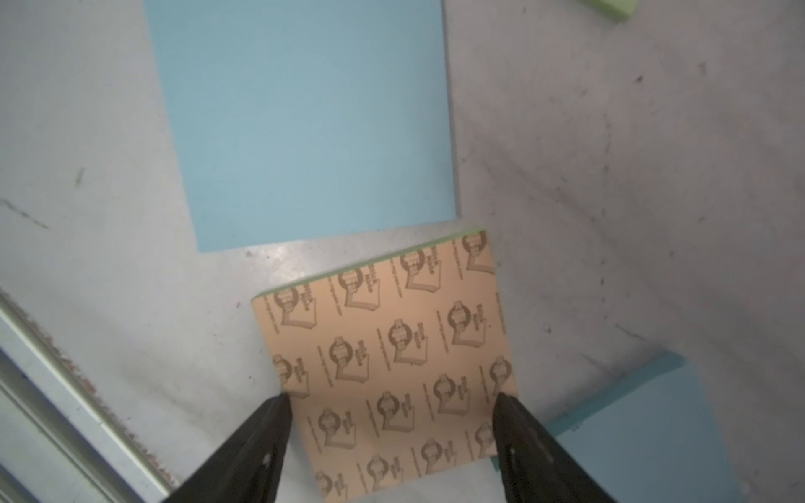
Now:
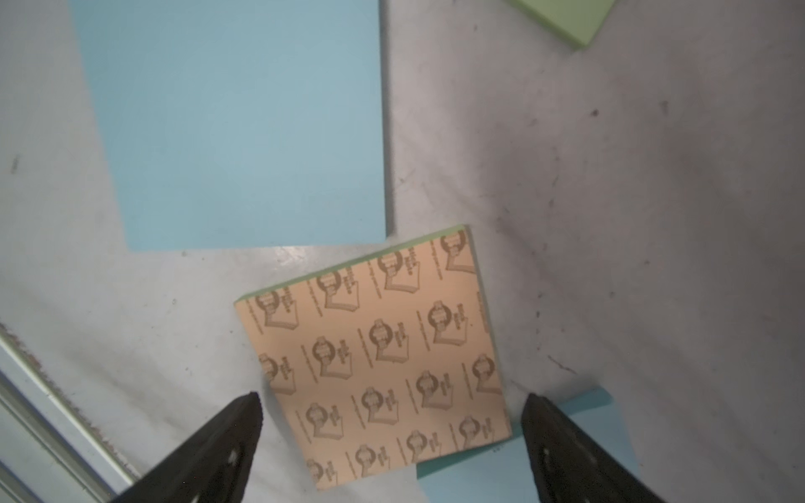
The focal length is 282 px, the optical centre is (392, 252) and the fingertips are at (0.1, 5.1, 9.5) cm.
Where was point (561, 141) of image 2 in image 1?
[610, 109]
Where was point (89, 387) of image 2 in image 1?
[146, 408]
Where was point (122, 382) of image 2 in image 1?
[181, 400]
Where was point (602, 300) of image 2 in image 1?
[662, 262]
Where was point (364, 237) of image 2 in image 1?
[432, 216]
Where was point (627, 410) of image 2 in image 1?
[700, 373]
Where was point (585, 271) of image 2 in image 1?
[644, 233]
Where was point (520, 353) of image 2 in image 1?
[587, 324]
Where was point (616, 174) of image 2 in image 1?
[664, 135]
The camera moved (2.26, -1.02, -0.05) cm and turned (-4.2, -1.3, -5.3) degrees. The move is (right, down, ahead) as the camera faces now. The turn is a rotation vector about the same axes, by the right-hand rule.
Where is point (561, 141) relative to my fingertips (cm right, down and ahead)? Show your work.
Same point in image 1: (610, 109)
Lens distortion: small
Corrected for the turn = (610, 109) rotated by (4.2, 1.3, 5.3) degrees = (643, 102)
Shift in x = 643 - 561 = 82 px
Pixels from centre = 643 - 392 = 251 px
Depth = (focal length · move right - pixels from centre · move ahead) / shift = (282 · 2.26 - 251 · (-0.05)) / 82 = (637.32 - (-12.55)) / 82 = 649.87 / 82 = 7.9 cm
Right of the camera ≈ 4.8 cm
Down from the camera ≈ -2.9 cm
Offset = (right, down, depth) - fingertips = (4.8, -2.9, 7.9) - (0.1, 5.1, 9.5) = (4.7, -8.0, -1.6) cm
If I closed now, would that point be between the fingertips? no
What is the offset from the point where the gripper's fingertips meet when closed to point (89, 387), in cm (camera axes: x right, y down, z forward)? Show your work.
Same point in image 1: (146, 408)
Lens distortion: small
Corrected for the turn = (146, 408) rotated by (4.2, 1.3, 5.3) degrees = (153, 358)
Shift in x = 153 - 89 = 64 px
Pixels from centre = 153 - 392 = -239 px
Depth = (focal length · move right - pixels from centre · move ahead) / shift = (282 · 2.26 - (-239) · (-0.05)) / 64 = (637.32 - 11.95) / 64 = 625.37 / 64 = 9.8 cm
Right of the camera ≈ -10.6 cm
Down from the camera ≈ 4.4 cm
Offset = (right, down, depth) - fingertips = (-10.6, 4.4, 9.8) - (0.1, 5.1, 9.5) = (-10.7, -0.7, 0.3) cm
If I closed now, would that point be between the fingertips? no
